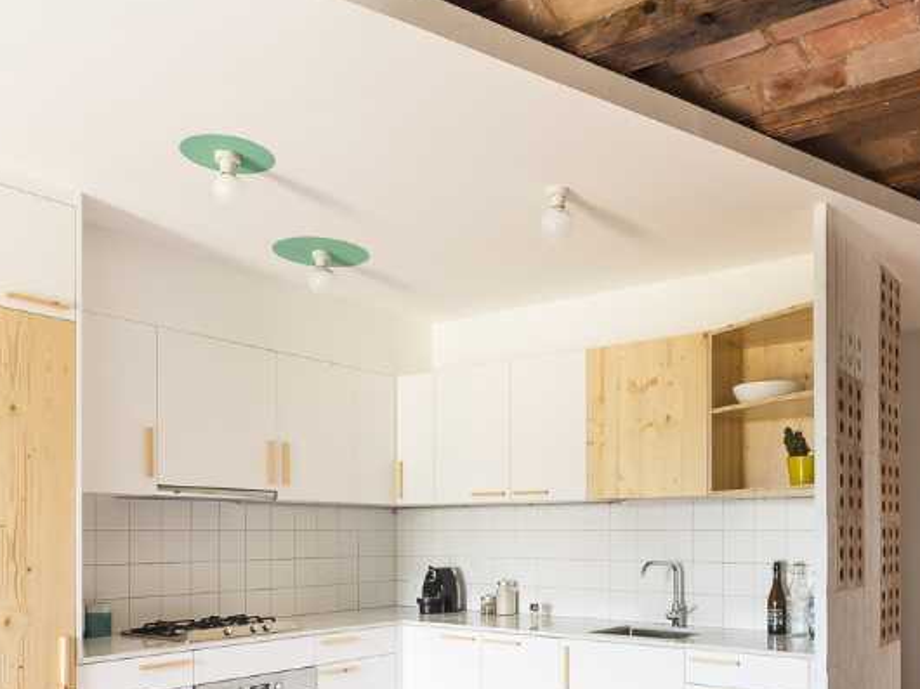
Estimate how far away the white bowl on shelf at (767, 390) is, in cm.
426.2
